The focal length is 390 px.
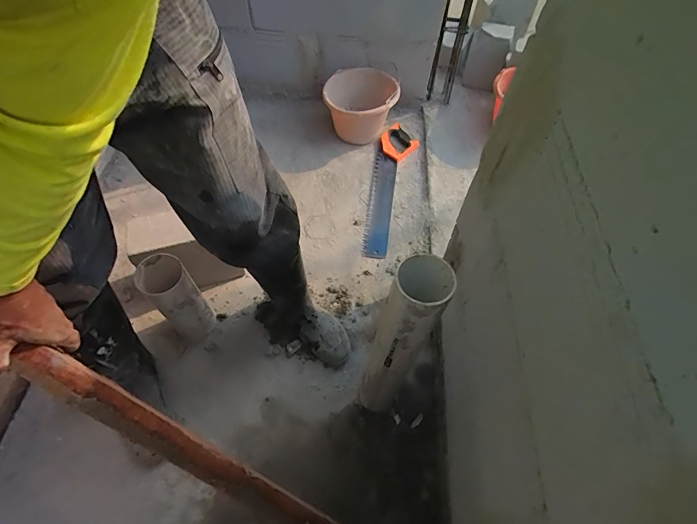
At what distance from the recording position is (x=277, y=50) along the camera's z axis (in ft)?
4.677

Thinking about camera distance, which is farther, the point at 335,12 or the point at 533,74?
the point at 335,12

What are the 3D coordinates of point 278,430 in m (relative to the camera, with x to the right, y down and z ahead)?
(-0.154, 0.373, 0.872)

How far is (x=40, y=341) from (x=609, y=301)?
60.0 centimetres

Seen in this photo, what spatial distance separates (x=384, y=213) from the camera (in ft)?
4.056

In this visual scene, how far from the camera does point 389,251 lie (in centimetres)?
115.5

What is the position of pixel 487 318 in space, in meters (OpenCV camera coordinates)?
(0.223, 0.090, 0.633)

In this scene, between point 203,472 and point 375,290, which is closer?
point 203,472

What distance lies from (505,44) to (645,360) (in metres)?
1.599

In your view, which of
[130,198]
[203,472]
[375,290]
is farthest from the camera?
[130,198]

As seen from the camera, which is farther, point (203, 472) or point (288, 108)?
point (288, 108)

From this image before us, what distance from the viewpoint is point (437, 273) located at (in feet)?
1.679

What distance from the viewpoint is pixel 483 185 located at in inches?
27.97

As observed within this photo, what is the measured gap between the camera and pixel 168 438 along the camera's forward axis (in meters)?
0.524

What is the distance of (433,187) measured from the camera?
1307mm

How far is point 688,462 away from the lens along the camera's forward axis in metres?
0.243

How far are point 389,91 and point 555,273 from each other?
3.736ft

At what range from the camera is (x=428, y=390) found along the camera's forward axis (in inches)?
36.14

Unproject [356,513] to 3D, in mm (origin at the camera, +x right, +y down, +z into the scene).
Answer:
(18, 535, 838)

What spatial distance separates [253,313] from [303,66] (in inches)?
39.01

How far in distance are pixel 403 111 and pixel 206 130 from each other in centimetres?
128.6

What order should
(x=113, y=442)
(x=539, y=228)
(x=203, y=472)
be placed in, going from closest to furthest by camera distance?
(x=539, y=228), (x=203, y=472), (x=113, y=442)

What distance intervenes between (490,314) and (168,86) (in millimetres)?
540
